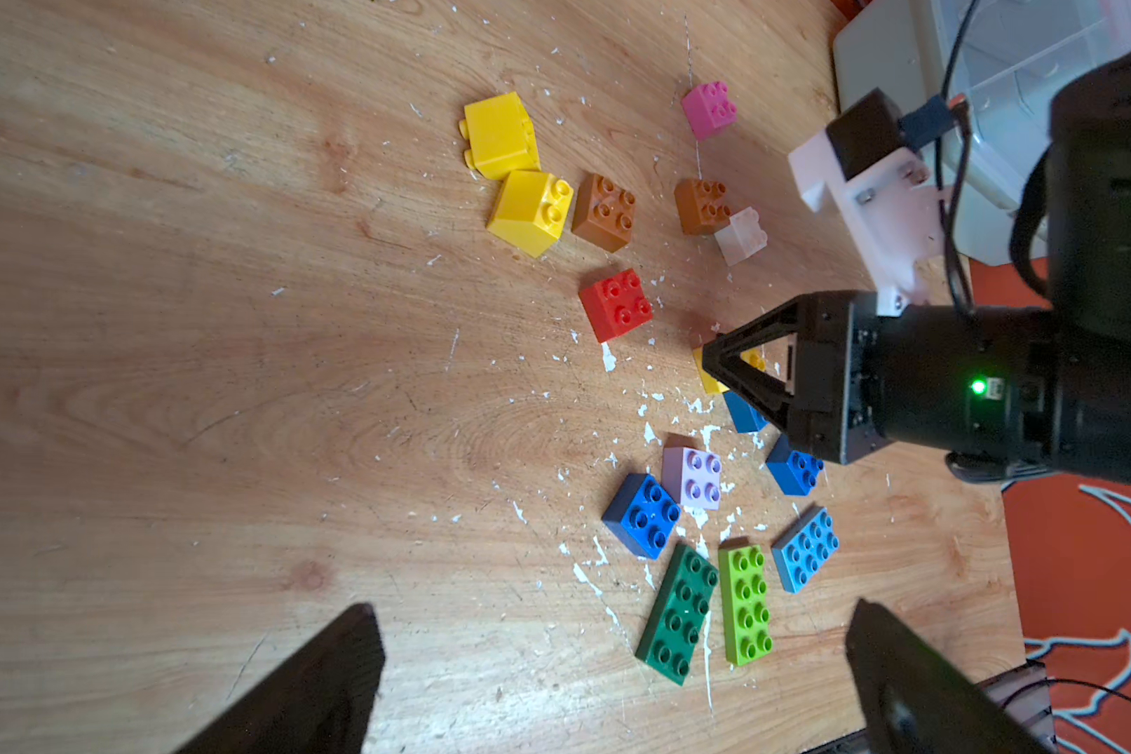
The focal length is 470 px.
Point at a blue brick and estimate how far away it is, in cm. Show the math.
Location: (642, 513)
Opposite edges: (614, 497), (671, 533)
Span in the image = √((671 − 614)² + (533 − 497)²) = 67 px
Actual span ≈ 3.8 cm
Depth = focal length × actual span ÷ span in the image = 470 × 3.8 ÷ 67 = 26.7 cm
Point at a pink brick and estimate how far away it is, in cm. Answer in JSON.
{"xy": [708, 106], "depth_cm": 35.8}
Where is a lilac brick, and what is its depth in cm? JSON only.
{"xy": [689, 466], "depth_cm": 28.5}
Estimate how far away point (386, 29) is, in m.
0.24
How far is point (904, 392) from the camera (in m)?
0.21
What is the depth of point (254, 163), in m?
0.20
